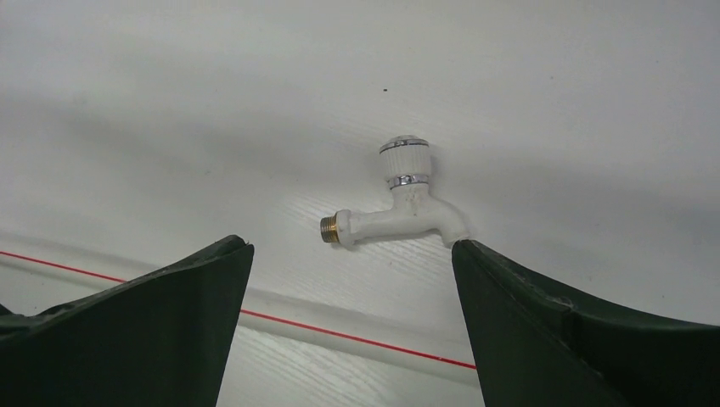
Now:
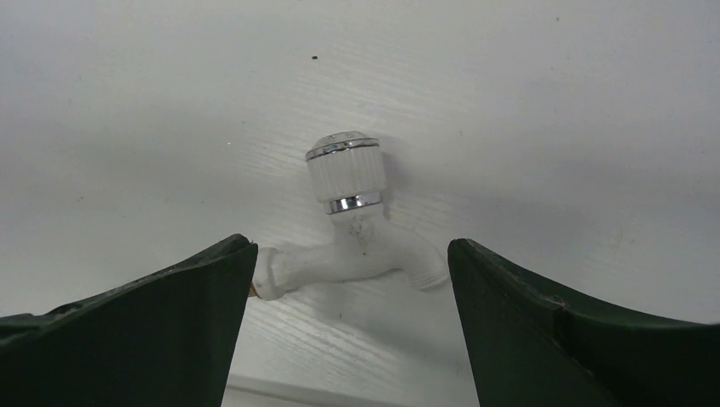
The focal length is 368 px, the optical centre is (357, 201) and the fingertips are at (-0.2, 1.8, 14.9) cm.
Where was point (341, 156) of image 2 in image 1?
[404, 149]
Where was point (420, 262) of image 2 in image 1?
[450, 225]
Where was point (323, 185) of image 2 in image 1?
[390, 167]
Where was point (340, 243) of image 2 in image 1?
[398, 207]
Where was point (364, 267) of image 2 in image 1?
[413, 224]
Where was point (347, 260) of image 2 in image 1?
[402, 219]
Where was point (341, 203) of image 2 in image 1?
[401, 179]
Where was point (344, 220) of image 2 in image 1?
[402, 191]
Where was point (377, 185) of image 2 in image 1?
[426, 170]
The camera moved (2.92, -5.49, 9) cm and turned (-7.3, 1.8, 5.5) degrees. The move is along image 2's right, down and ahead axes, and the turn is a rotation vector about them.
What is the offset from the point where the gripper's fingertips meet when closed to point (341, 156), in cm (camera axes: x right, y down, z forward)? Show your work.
Same point in image 1: (404, 149)
Lens distortion: small
Corrected for the turn = (404, 149) rotated by (7.3, -1.8, -5.5) degrees = (386, 96)
Parallax in y = 96 − 156 = -60 px
Pixels from centre = 96 − 201 = -105 px
Depth = (focal length × move down − pixels from centre × move ahead) ÷ parallax = (368 × (-5.49) − (-105) × 9) ÷ (-60) = (-2020.32 − (-945)) ÷ (-60) = -1075.32 ÷ (-60) = 17.9 cm
Right of the camera = (x − centre x) × depth ÷ focal length = (341 − 357) × 17.9 ÷ 368 = -0.8 cm
Down from the camera = (y − centre y) × depth ÷ focal length = (156 − 201) × 17.9 ÷ 368 = -2.2 cm
Offset = (right, down, depth) − fingertips = (-0.8, -2.2, 17.9) − (-0.2, 1.8, 14.9) = (-0.6, -4.0, 3.0) cm
Between the fingers? no
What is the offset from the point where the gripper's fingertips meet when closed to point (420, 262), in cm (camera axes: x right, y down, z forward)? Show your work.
Same point in image 1: (450, 225)
Lens distortion: small
Corrected for the turn = (450, 225) rotated by (7.3, -1.8, -5.5) degrees = (438, 170)
Parallax in y = 170 − 262 = -92 px
Pixels from centre = 170 − 201 = -31 px
Depth = (focal length × move down − pixels from centre × move ahead) ÷ parallax = (368 × (-5.49) − (-31) × 9) ÷ (-92) = (-2020.32 − (-279)) ÷ (-92) = -1741.32 ÷ (-92) = 18.9 cm
Right of the camera = (x − centre x) × depth ÷ focal length = (420 − 357) × 18.9 ÷ 368 = 3.2 cm
Down from the camera = (y − centre y) × depth ÷ focal length = (262 − 201) × 18.9 ÷ 368 = 3.1 cm
Offset = (right, down, depth) − fingertips = (3.2, 3.1, 18.9) − (-0.2, 1.8, 14.9) = (3.4, 1.3, 4.0) cm
Between the fingers? no
